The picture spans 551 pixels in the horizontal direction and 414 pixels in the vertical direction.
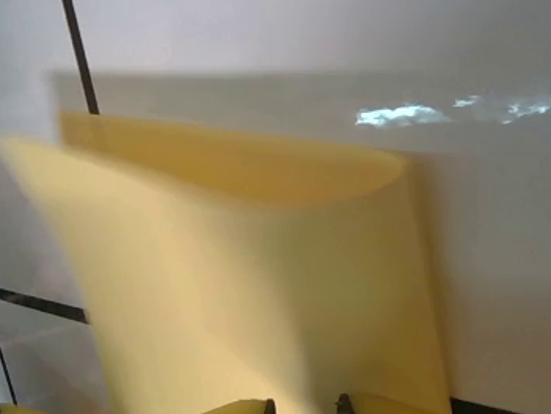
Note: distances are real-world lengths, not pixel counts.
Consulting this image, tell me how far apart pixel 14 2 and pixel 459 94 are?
4.19 inches

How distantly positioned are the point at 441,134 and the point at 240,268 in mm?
44

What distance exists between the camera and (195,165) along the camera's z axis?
4.07 inches

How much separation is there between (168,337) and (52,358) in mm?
65

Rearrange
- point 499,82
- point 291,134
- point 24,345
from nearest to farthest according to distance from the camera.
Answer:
1. point 499,82
2. point 291,134
3. point 24,345

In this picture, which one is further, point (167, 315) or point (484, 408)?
point (167, 315)

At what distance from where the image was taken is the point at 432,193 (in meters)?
0.07

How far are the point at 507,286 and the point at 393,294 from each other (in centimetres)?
1.6

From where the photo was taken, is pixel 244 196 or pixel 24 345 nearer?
pixel 244 196

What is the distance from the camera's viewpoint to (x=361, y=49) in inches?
2.93

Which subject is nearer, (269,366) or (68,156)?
(269,366)

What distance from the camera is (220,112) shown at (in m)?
0.10

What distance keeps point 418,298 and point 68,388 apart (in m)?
0.13

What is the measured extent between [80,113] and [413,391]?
8.4 cm

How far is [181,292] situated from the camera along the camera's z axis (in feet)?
0.39

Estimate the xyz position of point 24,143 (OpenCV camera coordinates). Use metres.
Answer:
(-0.060, -0.015, 0.150)

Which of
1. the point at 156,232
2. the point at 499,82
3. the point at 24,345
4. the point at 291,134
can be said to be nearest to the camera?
the point at 499,82

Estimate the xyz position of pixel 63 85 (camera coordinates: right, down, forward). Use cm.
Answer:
(-4.3, -2.5, 12.8)

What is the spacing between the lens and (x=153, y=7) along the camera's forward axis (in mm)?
101

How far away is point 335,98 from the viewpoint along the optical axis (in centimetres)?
7.9

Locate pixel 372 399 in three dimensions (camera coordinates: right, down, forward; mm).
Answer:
(14, 27, 86)

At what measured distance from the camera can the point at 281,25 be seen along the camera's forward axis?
0.08m

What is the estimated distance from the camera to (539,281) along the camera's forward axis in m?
0.07
